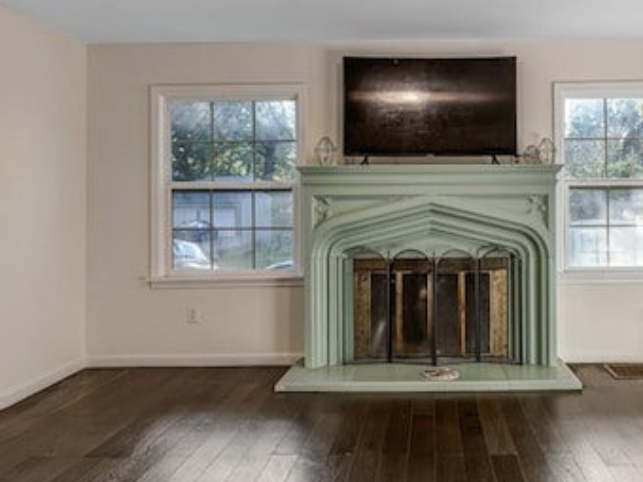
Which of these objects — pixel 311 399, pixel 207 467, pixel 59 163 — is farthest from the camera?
pixel 59 163

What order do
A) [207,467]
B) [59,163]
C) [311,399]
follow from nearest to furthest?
1. [207,467]
2. [311,399]
3. [59,163]

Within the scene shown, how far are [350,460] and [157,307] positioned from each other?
2464 millimetres

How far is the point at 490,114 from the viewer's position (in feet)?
13.5

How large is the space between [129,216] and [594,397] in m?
3.63

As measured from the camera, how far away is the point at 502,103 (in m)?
4.09

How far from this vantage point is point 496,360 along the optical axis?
13.7 feet

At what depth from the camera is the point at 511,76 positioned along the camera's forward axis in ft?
13.3

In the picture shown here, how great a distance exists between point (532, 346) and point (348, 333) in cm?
136

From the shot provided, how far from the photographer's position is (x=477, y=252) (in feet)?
13.8

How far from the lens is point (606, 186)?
4.21m

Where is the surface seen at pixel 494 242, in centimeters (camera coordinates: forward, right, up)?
(414, 128, -1)

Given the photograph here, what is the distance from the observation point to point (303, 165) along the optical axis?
4.39 meters

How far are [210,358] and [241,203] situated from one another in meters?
1.21

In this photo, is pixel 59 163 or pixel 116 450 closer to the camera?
pixel 116 450

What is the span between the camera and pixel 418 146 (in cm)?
422

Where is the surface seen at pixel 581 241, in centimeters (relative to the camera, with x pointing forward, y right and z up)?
(427, 203, 0)

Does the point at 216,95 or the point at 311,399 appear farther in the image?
the point at 216,95

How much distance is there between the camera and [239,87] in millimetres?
4650

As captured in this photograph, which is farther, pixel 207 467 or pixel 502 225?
pixel 502 225

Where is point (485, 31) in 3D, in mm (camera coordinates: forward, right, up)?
(3991, 1179, 1515)

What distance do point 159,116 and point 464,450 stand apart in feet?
11.1

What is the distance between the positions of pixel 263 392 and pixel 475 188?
6.59 feet
